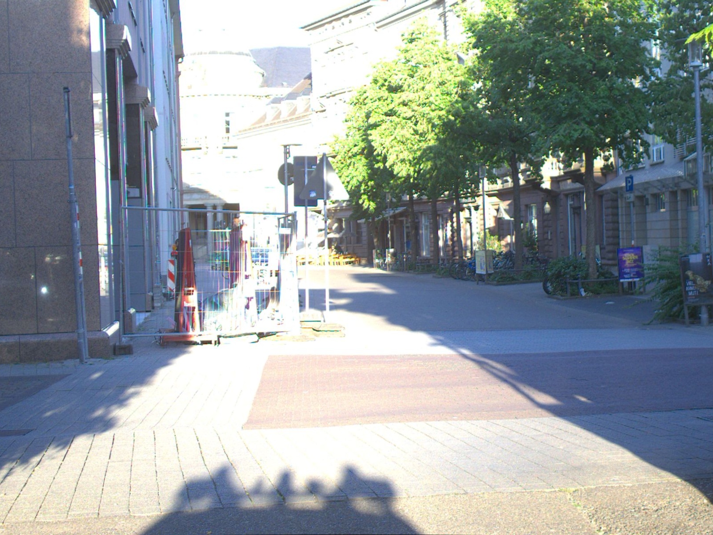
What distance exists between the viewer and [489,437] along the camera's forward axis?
11.2 meters

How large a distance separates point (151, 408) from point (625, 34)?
28.4m

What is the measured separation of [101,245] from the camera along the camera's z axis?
2058 centimetres

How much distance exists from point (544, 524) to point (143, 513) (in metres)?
2.22

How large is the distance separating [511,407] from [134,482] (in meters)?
5.05

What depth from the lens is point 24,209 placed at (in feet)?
66.9

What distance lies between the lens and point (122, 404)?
1528cm

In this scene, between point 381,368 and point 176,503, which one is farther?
point 381,368

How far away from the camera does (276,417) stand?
1355cm

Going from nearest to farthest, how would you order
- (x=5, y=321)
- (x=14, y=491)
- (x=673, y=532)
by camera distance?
(x=673, y=532), (x=14, y=491), (x=5, y=321)

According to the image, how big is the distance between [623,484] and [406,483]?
1.25m

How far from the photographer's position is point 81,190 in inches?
808

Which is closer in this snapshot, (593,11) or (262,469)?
(262,469)

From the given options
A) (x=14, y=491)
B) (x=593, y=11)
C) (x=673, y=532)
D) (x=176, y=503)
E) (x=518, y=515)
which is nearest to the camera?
(x=673, y=532)

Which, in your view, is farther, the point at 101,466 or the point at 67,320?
the point at 67,320

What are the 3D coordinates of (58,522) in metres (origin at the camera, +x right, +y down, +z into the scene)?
(-1.56, 1.33, 8.00)

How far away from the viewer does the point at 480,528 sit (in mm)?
7441

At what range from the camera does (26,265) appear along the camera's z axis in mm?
20406

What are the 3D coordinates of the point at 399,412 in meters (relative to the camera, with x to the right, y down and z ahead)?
(0.38, 1.29, 13.67)

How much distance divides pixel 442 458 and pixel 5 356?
38.0 feet

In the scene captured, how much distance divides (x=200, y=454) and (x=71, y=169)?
10.2 meters

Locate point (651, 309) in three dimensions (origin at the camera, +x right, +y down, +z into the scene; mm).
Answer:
(6318, 895, 32805)

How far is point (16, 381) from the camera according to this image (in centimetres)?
1774
